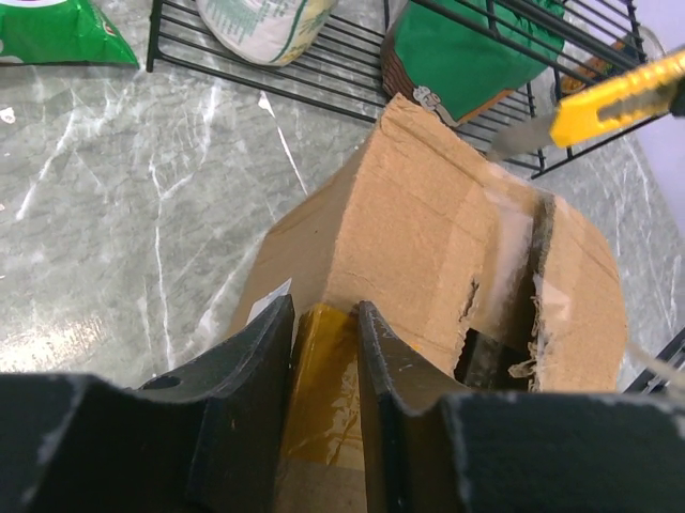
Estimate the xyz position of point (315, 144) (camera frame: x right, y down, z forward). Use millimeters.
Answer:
(-23, -100, 366)

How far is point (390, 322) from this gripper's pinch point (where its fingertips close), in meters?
0.02

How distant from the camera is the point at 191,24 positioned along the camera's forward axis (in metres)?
0.33

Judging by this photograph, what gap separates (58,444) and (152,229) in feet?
0.92

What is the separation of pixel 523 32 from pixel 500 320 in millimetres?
237

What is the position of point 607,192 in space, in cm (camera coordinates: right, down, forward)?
(37.0, -9.2, 57.6)

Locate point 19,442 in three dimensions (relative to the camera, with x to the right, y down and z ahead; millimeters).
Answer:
(-24, 14, 31)

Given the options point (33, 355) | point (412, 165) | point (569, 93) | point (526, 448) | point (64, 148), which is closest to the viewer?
point (526, 448)

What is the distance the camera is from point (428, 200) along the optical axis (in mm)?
172

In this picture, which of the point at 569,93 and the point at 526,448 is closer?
the point at 526,448

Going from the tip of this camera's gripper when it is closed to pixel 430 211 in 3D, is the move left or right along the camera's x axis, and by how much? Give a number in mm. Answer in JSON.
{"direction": "right", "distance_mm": 43}

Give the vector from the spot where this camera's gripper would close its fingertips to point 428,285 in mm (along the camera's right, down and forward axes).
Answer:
(40, -7, 15)

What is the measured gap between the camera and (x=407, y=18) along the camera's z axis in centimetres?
35.1

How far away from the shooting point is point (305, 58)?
1.235ft

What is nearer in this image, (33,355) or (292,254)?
(292,254)

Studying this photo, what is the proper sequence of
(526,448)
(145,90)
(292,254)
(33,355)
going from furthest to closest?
(145,90) > (33,355) > (292,254) > (526,448)

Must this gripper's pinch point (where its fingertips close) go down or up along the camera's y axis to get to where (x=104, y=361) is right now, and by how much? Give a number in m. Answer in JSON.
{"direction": "down", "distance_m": 0.046}

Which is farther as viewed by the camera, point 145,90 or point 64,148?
point 145,90

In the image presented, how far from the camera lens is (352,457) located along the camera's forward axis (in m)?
0.13

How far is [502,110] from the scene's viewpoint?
489 millimetres

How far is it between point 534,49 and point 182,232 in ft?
0.99

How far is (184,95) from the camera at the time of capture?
1.051 feet

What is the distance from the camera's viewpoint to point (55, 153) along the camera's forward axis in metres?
0.27

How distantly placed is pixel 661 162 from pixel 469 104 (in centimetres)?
48.9

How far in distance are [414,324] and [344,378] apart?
0.04 metres

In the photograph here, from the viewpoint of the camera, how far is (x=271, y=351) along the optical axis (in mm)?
101

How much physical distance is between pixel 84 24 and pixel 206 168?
11.2 cm
